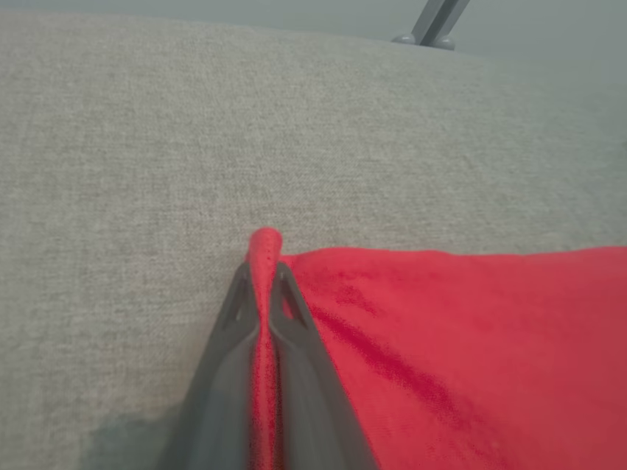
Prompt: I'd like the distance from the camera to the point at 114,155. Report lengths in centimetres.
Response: approximately 11.4 centimetres

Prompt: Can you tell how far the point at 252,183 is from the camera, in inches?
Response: approximately 4.9 inches

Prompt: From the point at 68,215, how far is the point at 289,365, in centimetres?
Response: approximately 7.7 centimetres

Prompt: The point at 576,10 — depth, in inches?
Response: approximately 23.3 inches

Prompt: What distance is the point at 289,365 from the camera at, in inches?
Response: approximately 2.9 inches

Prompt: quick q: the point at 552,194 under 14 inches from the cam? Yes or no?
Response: yes

